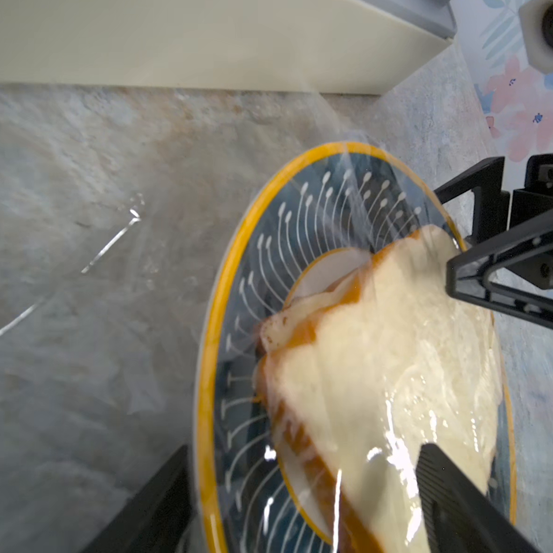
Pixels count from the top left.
- Does the plastic wrap located at (350, 367) appear on the left or right relative to the tool tip? Use a full sentence.
- The lateral correction needed for the plastic wrap located at (350, 367) is to the right.
- Fingers closer to the bread located at (381, 379) or the plate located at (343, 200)? Use a full sentence.
- Of the plate and the bread located at (381, 379), the fingers are closer to the bread.
- how much further does the gripper need to advance to be level with the plastic wrap located at (350, 367)
Answer in mm. Use a full sentence.
- The fingertips would draw even with the plastic wrap located at (350, 367) after a forward move of 16 mm.
